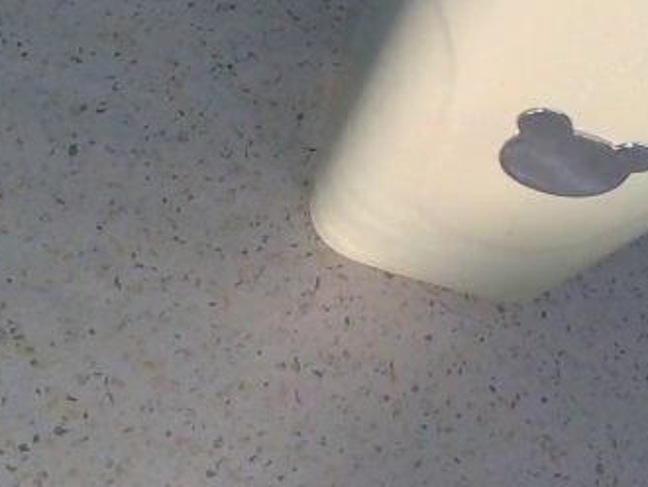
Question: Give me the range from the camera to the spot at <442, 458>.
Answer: Approx. 30.6 cm

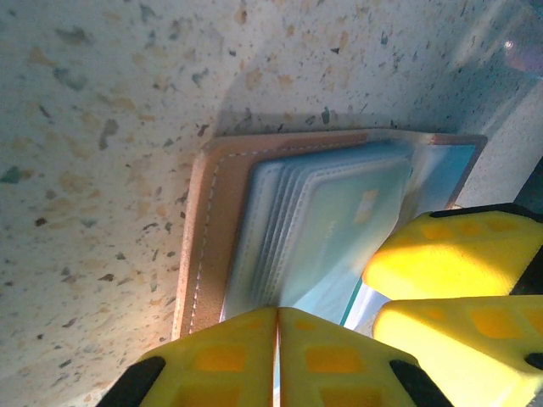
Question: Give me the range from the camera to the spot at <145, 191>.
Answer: Approx. 6.1 cm

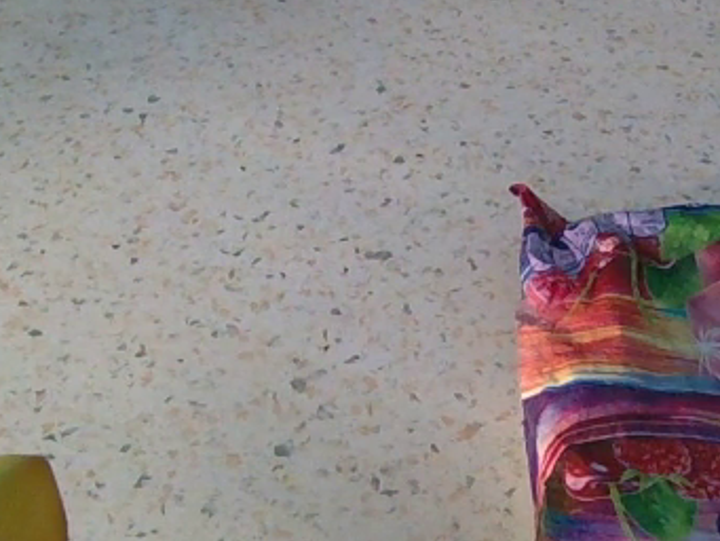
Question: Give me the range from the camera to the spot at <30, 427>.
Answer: Approx. 21.1 cm

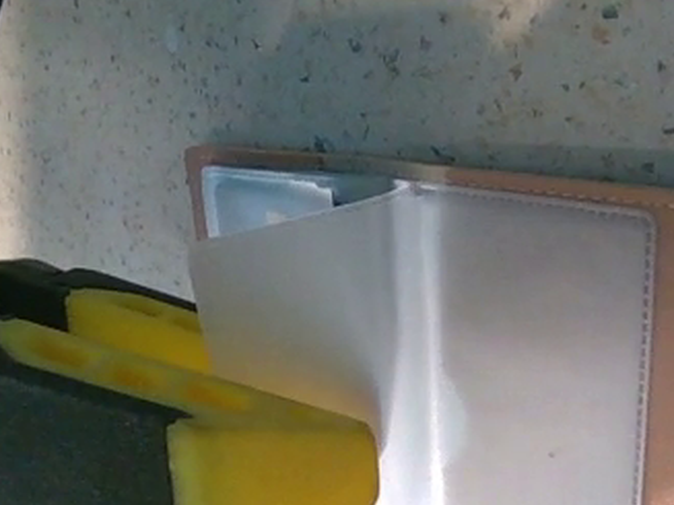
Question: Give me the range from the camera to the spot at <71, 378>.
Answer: Approx. 11.2 cm

